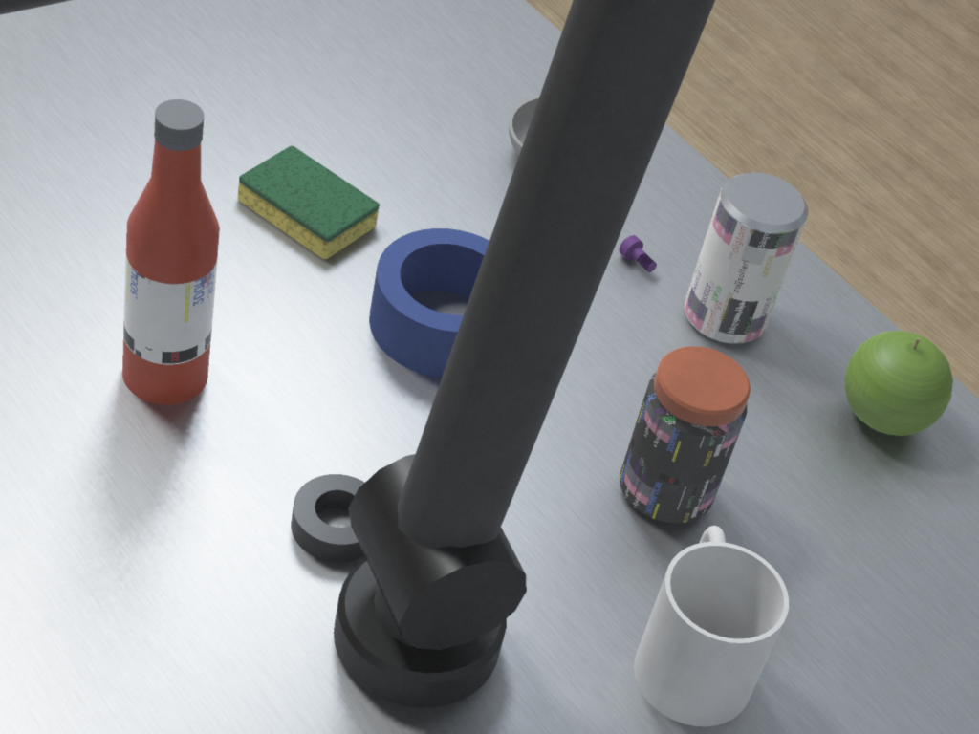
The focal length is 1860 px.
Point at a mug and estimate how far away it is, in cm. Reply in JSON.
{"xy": [721, 605], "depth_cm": 120.2}
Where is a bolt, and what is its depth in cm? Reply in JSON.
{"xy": [637, 252], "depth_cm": 146.4}
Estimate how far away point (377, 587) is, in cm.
114.5
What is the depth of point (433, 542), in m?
1.072
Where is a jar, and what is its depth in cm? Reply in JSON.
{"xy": [685, 434], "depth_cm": 122.0}
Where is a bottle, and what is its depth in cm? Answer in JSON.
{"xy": [170, 266], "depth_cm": 119.9}
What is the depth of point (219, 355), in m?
1.332
